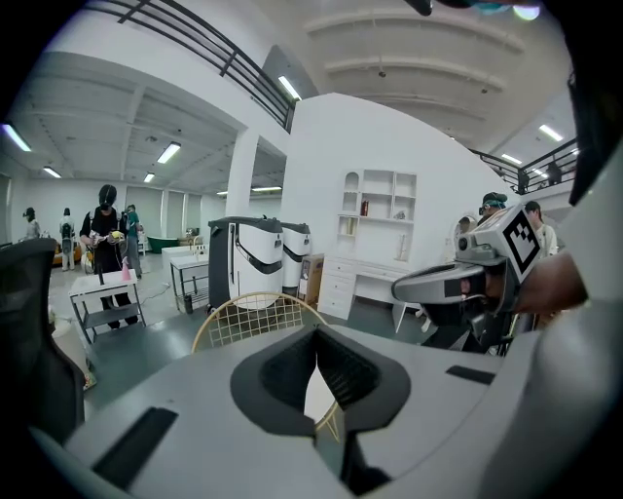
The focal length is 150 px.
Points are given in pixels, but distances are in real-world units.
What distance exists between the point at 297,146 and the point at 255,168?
1.83 metres

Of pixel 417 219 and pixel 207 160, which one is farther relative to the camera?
pixel 207 160

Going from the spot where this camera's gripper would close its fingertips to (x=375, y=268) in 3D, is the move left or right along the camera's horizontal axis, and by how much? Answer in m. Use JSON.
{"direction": "right", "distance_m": 0.647}

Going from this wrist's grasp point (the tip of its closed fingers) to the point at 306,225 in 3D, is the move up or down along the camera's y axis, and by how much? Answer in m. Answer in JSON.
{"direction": "up", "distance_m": 0.418}

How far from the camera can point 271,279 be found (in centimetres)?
136.1

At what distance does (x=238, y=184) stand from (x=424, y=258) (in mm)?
2685

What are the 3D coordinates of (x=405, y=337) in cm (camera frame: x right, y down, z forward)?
(102.1, 96.2, 135.3)

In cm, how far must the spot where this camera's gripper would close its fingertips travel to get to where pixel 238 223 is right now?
132.8

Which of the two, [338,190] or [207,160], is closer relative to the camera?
[338,190]

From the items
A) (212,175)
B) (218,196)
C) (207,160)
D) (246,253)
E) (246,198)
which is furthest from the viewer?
(218,196)

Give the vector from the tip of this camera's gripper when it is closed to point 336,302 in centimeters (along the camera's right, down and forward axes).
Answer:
(26.5, 56.8, 161.8)

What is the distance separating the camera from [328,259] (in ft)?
5.61

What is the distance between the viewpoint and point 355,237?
6.383 ft

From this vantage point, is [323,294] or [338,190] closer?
[323,294]

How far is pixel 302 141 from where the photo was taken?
2301 mm

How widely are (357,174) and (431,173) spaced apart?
41.53 inches

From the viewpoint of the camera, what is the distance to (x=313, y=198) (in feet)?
7.58

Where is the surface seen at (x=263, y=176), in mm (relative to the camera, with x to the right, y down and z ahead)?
(-1595, -2361, 4223)

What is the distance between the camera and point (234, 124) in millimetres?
1465

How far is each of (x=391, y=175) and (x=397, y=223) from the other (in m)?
0.67

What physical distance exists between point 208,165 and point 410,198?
446.9 cm

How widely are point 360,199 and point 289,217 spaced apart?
1.27 meters

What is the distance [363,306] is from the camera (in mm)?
2036

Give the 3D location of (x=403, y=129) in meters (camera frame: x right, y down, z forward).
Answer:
(1.330, -1.823, 1.610)

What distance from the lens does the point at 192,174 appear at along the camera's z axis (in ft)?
12.15

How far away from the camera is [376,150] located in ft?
6.02

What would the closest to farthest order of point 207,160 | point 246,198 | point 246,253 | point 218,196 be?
point 246,253 → point 246,198 → point 207,160 → point 218,196
